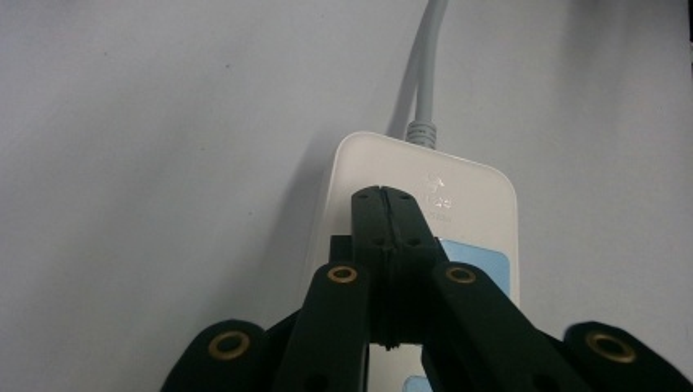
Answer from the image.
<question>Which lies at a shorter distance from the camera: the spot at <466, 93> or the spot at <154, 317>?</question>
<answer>The spot at <154, 317>.</answer>
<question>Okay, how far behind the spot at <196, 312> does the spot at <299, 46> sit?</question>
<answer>45 millimetres.</answer>
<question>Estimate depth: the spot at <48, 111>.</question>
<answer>129 millimetres.</answer>
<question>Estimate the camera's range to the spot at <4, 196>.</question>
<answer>117 millimetres.</answer>
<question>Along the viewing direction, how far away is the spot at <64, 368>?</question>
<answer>107 millimetres.</answer>
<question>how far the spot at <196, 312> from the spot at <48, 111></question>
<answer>92 millimetres.</answer>
